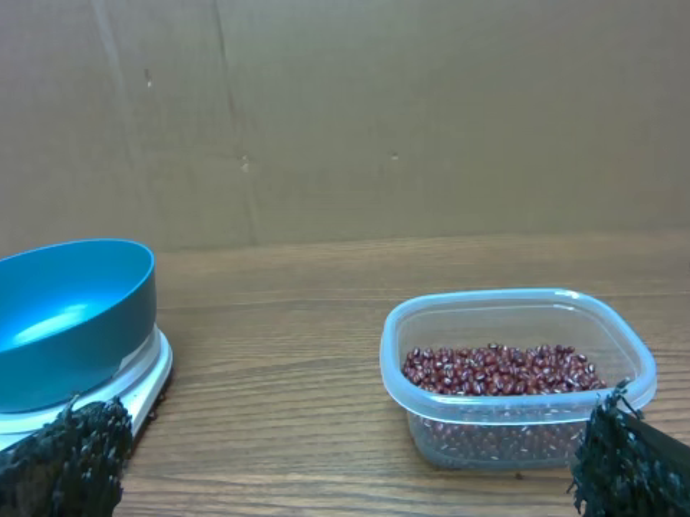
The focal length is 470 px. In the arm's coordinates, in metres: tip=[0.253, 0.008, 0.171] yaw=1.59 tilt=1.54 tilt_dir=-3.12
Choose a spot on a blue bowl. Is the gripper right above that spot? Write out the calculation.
Blue bowl: pixel (39, 318)
Spot straight below the gripper: below the picture
Gap right in the picture: about -0.288 m
Gap up in the picture: about 0.266 m
Picture right, in the arm's axes = (cos(yaw), sin(yaw)) = (cos(1.59), sin(1.59)) = (-0.019, 1.000)
Picture up, in the arm's axes = (-sin(yaw), cos(yaw)) = (-1.000, -0.019)
Move = gap right * picture right + gap up * picture up = -0.288 * (-0.019, 1.000) + 0.266 * (-1.000, -0.019) = (-0.261, -0.293) m
Goal = tip + move = (0.253, 0.008) + (-0.261, -0.293) = (-0.008, -0.285) m
Distance to move = sqrt((-0.261)^2 + (-0.293)^2) = 0.392 m
Lined up (within 0.02 m)? 0.392 >= 0.02, so no
